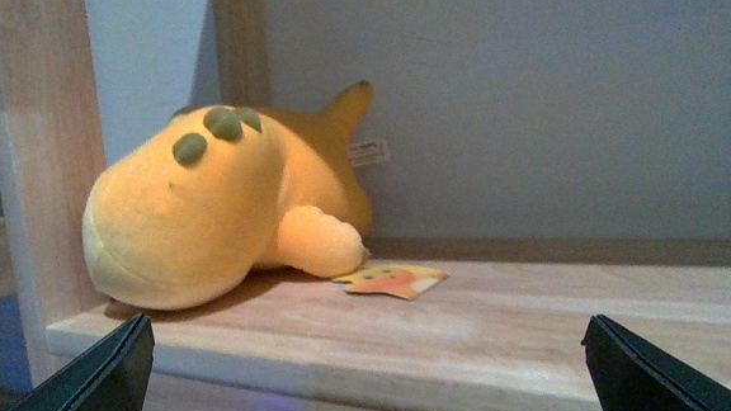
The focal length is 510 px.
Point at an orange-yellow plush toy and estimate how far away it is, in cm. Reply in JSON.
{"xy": [218, 211], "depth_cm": 28.3}
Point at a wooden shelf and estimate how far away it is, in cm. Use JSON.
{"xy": [451, 335], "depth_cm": 23.8}
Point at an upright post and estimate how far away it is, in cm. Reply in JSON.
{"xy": [39, 128], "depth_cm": 30.1}
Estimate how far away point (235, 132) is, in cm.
28.9
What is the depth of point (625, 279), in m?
0.310
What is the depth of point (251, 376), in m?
0.237
